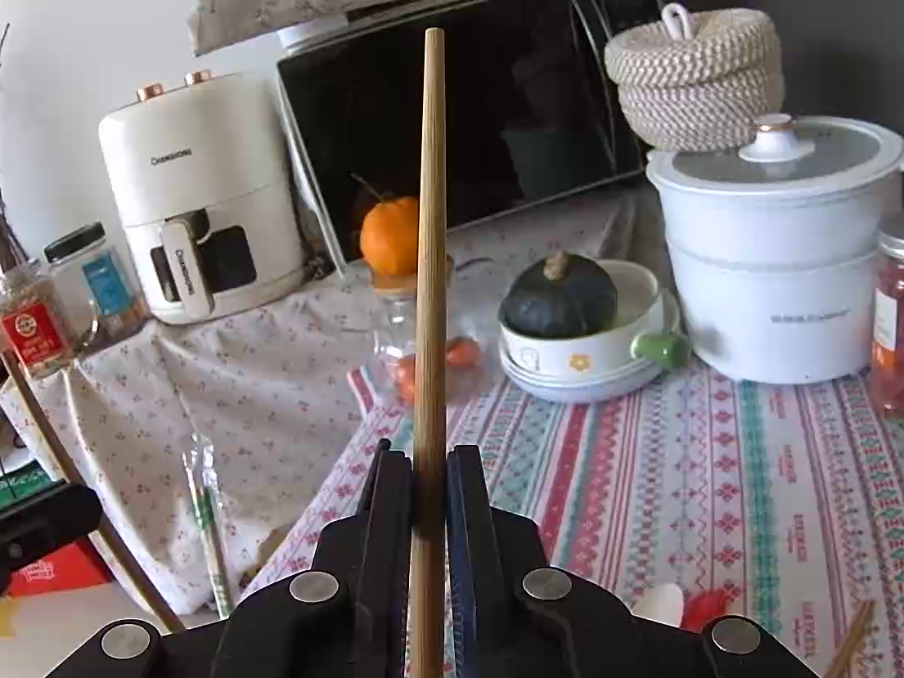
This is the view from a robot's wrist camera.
When you look at this photo, can you tell me which of the two, the squash near (564,295) or the white cooker pot, is positioned farther away from the camera that took it?
Answer: The squash
How wide does the squash near (564,295) measure? (in mm) Roughly is fine.
Answer: 100 millimeters
Now find how far the white cooker pot near (774,222) is from the squash near (564,295). (in mm) Roughly is fine.
Answer: 195 millimeters
